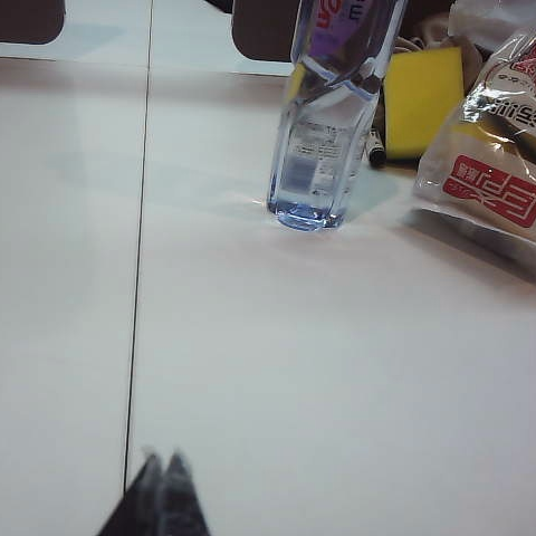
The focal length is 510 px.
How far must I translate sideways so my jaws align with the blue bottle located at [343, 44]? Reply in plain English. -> Just about 8.0 centimeters to the right.
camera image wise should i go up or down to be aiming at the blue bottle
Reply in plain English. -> Up, toward the blue bottle.
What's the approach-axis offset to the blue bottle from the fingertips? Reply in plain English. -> 26.6 centimeters forward.
